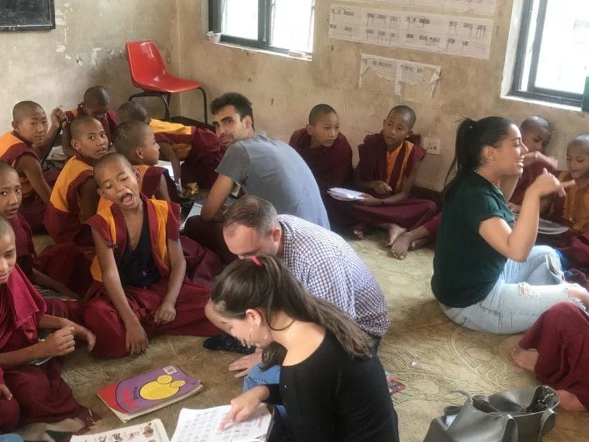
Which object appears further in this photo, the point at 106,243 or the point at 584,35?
the point at 584,35

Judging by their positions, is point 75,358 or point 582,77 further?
point 582,77

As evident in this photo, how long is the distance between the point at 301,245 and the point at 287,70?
3504 millimetres

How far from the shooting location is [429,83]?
4609 millimetres

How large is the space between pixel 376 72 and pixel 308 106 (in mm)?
743

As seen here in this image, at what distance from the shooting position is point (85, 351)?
2939mm

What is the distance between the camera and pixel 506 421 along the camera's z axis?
2141mm

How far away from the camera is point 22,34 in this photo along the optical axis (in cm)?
562

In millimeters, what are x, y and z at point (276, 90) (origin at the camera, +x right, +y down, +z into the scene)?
(-157, -1104, 5683)

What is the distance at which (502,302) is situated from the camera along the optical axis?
3.05m

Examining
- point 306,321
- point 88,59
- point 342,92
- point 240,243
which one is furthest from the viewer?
point 88,59

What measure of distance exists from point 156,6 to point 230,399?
484 cm

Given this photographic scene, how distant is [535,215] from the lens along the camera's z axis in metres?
2.67

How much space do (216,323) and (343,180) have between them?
2.10 metres

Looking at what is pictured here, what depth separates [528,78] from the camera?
432cm

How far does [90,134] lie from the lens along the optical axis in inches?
146

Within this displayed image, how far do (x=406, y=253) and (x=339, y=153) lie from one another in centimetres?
95

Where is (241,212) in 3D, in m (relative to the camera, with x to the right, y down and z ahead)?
(-0.17, -0.03, 2.20)

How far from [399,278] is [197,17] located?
3.75m

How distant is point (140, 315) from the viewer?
2.99 metres

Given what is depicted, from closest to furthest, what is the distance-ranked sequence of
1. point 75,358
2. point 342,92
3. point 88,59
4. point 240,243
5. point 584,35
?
point 240,243
point 75,358
point 584,35
point 342,92
point 88,59

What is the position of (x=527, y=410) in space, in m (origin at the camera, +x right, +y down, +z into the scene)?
(0.80, 0.65, 2.30)
